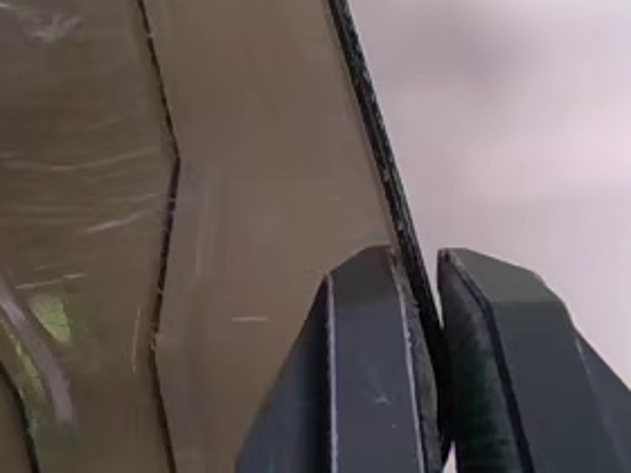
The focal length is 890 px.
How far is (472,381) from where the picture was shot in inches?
2.94

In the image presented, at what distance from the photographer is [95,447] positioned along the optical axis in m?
0.112

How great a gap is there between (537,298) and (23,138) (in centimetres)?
7.5

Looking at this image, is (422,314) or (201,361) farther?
(201,361)

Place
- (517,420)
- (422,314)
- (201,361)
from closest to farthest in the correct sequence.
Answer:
(517,420), (422,314), (201,361)

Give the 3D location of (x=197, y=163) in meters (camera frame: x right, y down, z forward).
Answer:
(-0.016, -0.010, 0.120)

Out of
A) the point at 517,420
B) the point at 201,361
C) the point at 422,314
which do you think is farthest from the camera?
the point at 201,361

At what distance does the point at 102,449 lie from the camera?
112 millimetres

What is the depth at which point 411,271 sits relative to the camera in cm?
10.0

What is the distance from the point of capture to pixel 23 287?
117 mm

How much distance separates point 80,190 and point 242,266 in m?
0.025

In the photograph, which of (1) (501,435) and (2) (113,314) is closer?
(1) (501,435)

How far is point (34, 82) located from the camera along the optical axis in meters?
0.123

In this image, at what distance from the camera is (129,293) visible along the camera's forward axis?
0.384 ft

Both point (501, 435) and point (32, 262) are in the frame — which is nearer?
point (501, 435)

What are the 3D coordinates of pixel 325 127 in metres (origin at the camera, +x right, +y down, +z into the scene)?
(0.001, -0.015, 0.119)

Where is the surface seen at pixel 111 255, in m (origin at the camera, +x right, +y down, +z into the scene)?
(-0.027, 0.003, 0.118)

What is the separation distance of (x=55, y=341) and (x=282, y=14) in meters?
0.054

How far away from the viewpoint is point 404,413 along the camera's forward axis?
0.070 metres

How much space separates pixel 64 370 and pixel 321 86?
5.1 cm

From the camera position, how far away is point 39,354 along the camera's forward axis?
115 millimetres

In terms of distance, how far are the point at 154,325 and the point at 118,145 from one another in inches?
1.00
